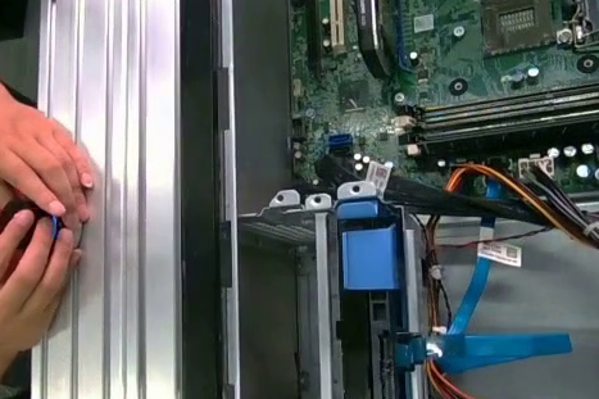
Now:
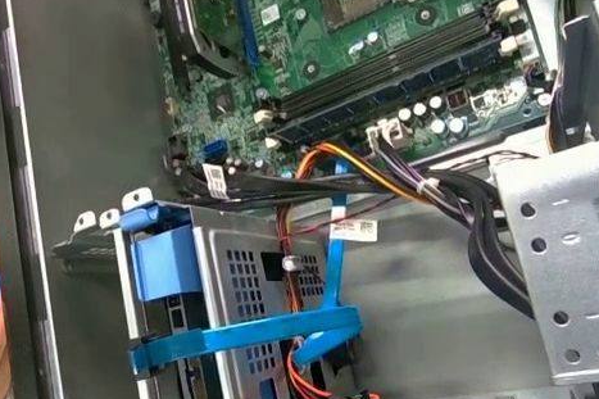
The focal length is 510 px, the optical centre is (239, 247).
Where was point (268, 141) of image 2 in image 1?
[411, 148]
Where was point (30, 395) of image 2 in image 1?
[202, 358]
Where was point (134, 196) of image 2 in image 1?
[353, 187]
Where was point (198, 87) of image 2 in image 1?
[329, 76]
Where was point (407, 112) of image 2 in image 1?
[555, 151]
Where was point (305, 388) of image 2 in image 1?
[443, 390]
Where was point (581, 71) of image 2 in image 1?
out of view
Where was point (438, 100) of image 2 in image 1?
[590, 147]
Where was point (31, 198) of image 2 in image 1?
[229, 164]
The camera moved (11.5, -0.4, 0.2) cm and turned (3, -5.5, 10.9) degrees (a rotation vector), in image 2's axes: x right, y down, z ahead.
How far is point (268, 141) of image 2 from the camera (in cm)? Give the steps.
In image 1: (411, 148)
Lens distortion: small
With the camera's turn undone = (411, 148) rotated by (-3, 5.5, -10.9) degrees = (445, 136)
Shift in x = 445 − 268 = 177 px
Pixels from centre = 445 − 239 = 206 px
Depth = (focal length × move right − pixels from centre × move ahead) ÷ shift = (510 × 11.5 − 206 × 0.2) ÷ 177 = (5865 − 41.2) ÷ 177 = 5823.8 ÷ 177 = 32.9 cm
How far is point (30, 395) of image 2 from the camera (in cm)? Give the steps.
In image 1: (202, 358)
Lens distortion: small
With the camera's turn undone = (202, 358) rotated by (-3, 5.5, -10.9) degrees = (275, 387)
Shift in x = 275 − 30 = 245 px
Pixels from centre = 275 − 239 = 36 px
Depth = (focal length × move right − pixels from centre × move ahead) ÷ shift = (510 × 11.5 − 36 × 0.2) ÷ 245 = (5865 − 7.2) ÷ 245 = 5857.8 ÷ 245 = 23.9 cm
